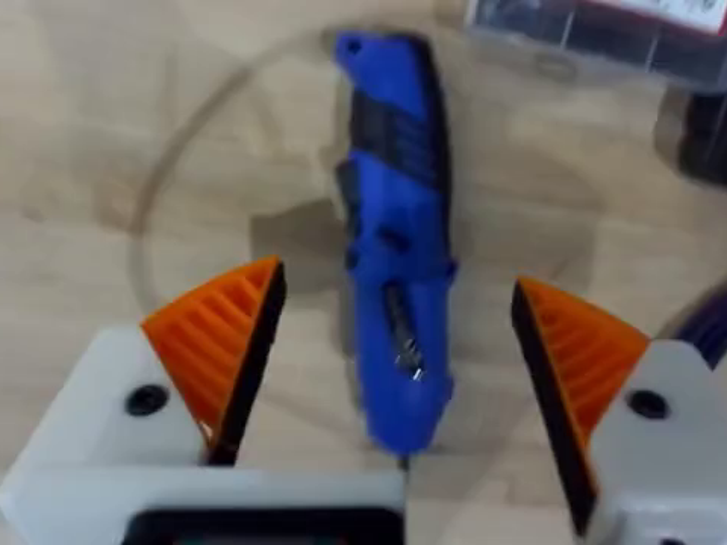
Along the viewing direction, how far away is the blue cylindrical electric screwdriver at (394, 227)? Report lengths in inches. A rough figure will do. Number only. 10
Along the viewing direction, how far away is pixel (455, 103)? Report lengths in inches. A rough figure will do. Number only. 11
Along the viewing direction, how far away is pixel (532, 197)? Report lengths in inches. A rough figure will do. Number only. 11
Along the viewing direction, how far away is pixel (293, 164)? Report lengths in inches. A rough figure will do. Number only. 11
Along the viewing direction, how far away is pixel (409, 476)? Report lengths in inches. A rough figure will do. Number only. 13
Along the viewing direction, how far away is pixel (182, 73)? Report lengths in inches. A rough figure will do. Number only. 10
